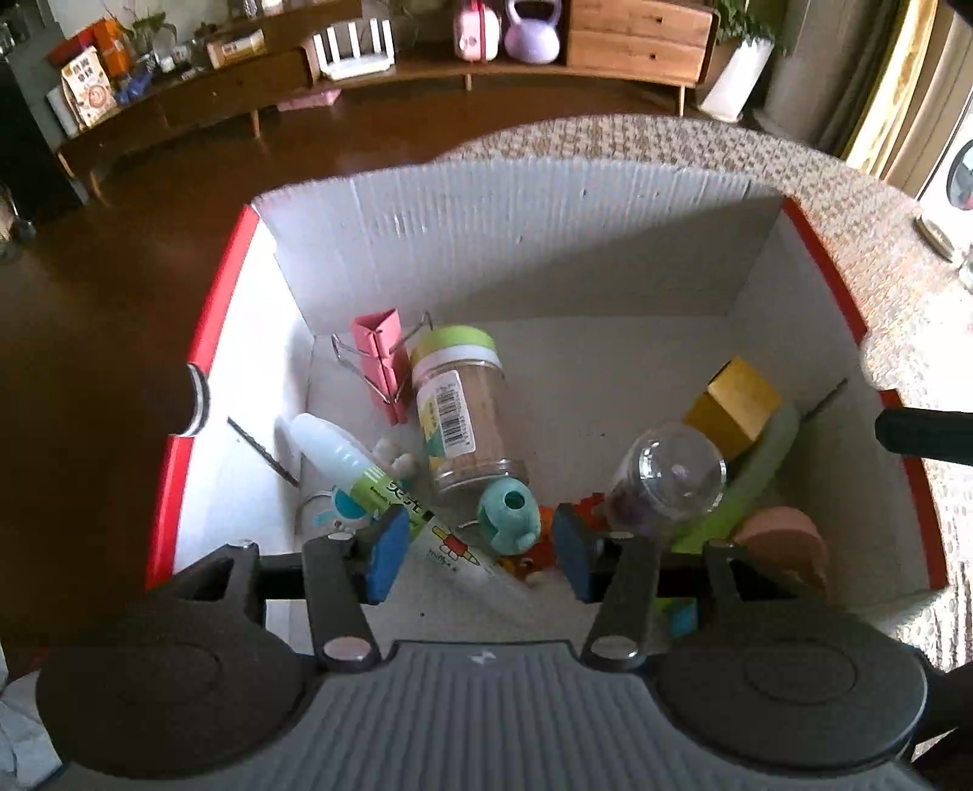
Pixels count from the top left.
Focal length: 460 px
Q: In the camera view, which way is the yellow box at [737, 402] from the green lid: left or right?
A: Right
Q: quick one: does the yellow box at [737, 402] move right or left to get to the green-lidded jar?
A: Left
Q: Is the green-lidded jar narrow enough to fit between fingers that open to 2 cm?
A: No
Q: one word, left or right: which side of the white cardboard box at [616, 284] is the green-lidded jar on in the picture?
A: Left
